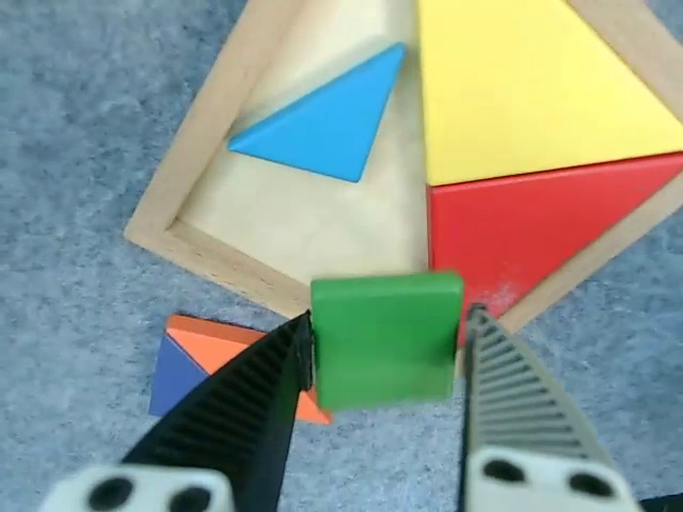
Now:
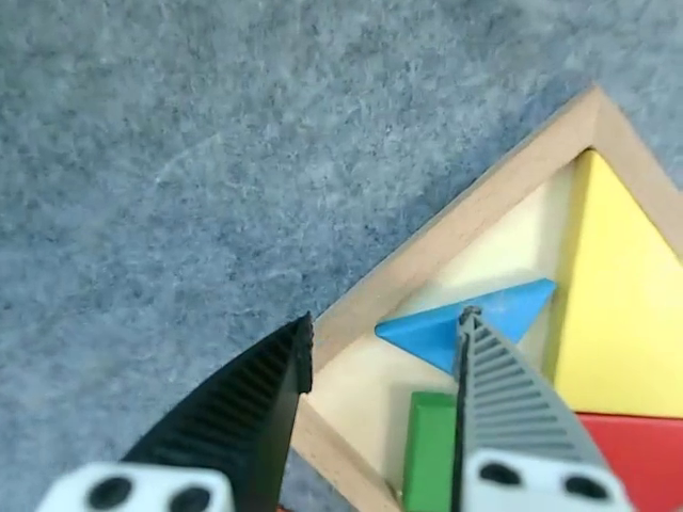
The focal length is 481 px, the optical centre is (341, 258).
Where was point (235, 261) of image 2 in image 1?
[64, 101]
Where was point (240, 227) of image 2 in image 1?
[51, 62]
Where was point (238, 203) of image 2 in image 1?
[34, 33]
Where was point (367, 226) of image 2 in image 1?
[186, 26]
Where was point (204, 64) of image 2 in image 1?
out of view
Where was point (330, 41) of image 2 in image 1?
out of view
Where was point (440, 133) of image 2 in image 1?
out of view
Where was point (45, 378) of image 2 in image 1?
out of view
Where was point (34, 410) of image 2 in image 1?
out of view
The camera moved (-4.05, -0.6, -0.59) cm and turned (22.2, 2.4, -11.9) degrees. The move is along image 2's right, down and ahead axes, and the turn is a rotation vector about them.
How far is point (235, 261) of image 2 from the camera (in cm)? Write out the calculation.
In image 1: (64, 101)
Lens distortion: small
Without the rotation = (64, 101) rotated by (-22.2, -2.4, 11.9) degrees = (75, 237)
Shift in x = 75 - 235 = -160 px
Pixels from centre = 75 - 341 = -266 px
Depth = (focal length · move right - pixels from centre · move ahead) / shift = (481 · (-4.05) - (-266) · (-0.59)) / (-160) = (-1948.05 - 156.94) / (-160) = -2104.99 / (-160) = 13.2 cm
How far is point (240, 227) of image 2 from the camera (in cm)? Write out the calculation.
In image 1: (51, 62)
Lens distortion: small
Without the rotation = (51, 62) rotated by (-22.2, -2.4, 11.9) degrees = (78, 203)
Shift in x = 78 - 240 = -162 px
Pixels from centre = 78 - 341 = -263 px
Depth = (focal length · move right - pixels from centre · move ahead) / shift = (481 · (-4.05) - (-263) · (-0.59)) / (-162) = (-1948.05 - 155.17) / (-162) = -2103.22 / (-162) = 13.0 cm
